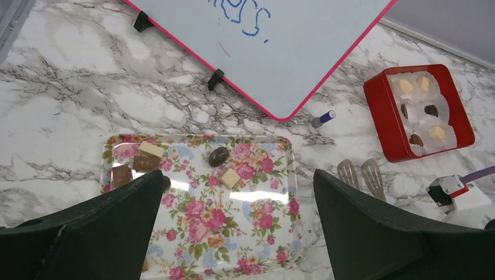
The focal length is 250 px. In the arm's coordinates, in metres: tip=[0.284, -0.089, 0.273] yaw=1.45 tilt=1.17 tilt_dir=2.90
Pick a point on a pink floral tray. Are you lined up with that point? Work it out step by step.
Pink floral tray: pixel (226, 235)
Going straight down, the gripper lands at: (194, 199)
Gap right in the picture ≈ 0.051 m
Gap up in the picture ≈ -0.053 m
Picture right, in the arm's axes = (cos(yaw), sin(yaw)) = (cos(1.45), sin(1.45)) = (0.121, 0.993)
Picture up, in the arm's axes = (-sin(yaw), cos(yaw)) = (-0.993, 0.121)
Move = gap right × picture right + gap up × picture up = 0.051 × (0.121, 0.993) + (-0.053) × (-0.993, 0.121) = (0.059, 0.044) m
Goal = tip + move = (0.284, -0.089) + (0.059, 0.044) = (0.343, -0.045) m
Distance to move = √(0.059² + 0.044²) = 0.074 m
Lined up (within 0.02 m)? 0.074 ≥ 0.02, so no
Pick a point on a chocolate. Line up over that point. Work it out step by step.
Chocolate: pixel (219, 157)
Going straight down, the gripper lands at: (194, 199)
Gap right in the picture ≈ 0.031 m
Gap up in the picture ≈ 0.064 m
Picture right, in the arm's axes = (cos(yaw), sin(yaw)) = (cos(1.45), sin(1.45)) = (0.121, 0.993)
Picture up, in the arm's axes = (-sin(yaw), cos(yaw)) = (-0.993, 0.121)
Move = gap right × picture right + gap up × picture up = 0.031 × (0.121, 0.993) + 0.064 × (-0.993, 0.121) = (-0.060, 0.039) m
Goal = tip + move = (0.284, -0.089) + (-0.060, 0.039) = (0.224, -0.050) m
Distance to move = √((-0.060)² + 0.039²) = 0.072 m
Lined up already (within 0.02 m)? 0.072 ≥ 0.02, so no
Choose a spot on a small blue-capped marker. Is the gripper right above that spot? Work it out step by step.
Small blue-capped marker: pixel (327, 116)
Going straight down, the gripper lands at: (194, 199)
Gap right in the picture ≈ 0.213 m
Gap up in the picture ≈ 0.141 m
Picture right, in the arm's axes = (cos(yaw), sin(yaw)) = (cos(1.45), sin(1.45)) = (0.121, 0.993)
Picture up, in the arm's axes = (-sin(yaw), cos(yaw)) = (-0.993, 0.121)
Move = gap right × picture right + gap up × picture up = 0.213 × (0.121, 0.993) + 0.141 × (-0.993, 0.121) = (-0.114, 0.229) m
Goal = tip + move = (0.284, -0.089) + (-0.114, 0.229) = (0.170, 0.140) m
Distance to move = √((-0.114)² + 0.229²) = 0.256 m
Lined up (within 0.02 m)? 0.256 ≥ 0.02, so no
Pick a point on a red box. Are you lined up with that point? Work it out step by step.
Red box: pixel (384, 109)
Going straight down, the gripper lands at: (194, 199)
Gap right in the picture ≈ 0.352 m
Gap up in the picture ≈ 0.178 m
Picture right, in the arm's axes = (cos(yaw), sin(yaw)) = (cos(1.45), sin(1.45)) = (0.121, 0.993)
Picture up, in the arm's axes = (-sin(yaw), cos(yaw)) = (-0.993, 0.121)
Move = gap right × picture right + gap up × picture up = 0.352 × (0.121, 0.993) + 0.178 × (-0.993, 0.121) = (-0.134, 0.371) m
Goal = tip + move = (0.284, -0.089) + (-0.134, 0.371) = (0.150, 0.282) m
Distance to move = √((-0.134)² + 0.371²) = 0.394 m
Lined up (within 0.02 m)? 0.394 ≥ 0.02, so no
